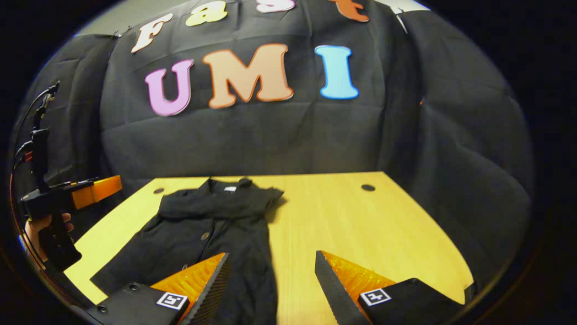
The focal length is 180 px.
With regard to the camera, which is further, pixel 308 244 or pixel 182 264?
pixel 308 244

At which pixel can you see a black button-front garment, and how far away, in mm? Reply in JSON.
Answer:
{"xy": [204, 233], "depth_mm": 343}

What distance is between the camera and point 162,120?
2.327 ft

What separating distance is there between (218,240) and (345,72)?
84.4 centimetres

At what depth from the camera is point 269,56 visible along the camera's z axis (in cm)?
65.4

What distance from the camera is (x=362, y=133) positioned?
2.518 ft

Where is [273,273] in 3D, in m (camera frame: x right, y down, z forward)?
(-0.020, 0.218, 0.260)

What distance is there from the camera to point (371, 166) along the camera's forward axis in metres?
0.817

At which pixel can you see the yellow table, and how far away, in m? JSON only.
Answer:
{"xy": [359, 233], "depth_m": 0.372}

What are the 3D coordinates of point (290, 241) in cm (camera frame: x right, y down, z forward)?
(0.9, 18.8, 35.1)

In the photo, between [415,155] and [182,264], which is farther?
[415,155]

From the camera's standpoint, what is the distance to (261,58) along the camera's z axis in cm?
65.5

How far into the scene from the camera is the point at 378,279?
0.081 metres

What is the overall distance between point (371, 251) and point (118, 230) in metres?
0.673

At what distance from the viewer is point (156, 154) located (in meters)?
0.755

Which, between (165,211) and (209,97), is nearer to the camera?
(165,211)

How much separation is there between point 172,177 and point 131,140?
0.357m

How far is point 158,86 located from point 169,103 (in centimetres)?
13.5

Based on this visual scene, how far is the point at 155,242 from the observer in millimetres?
290
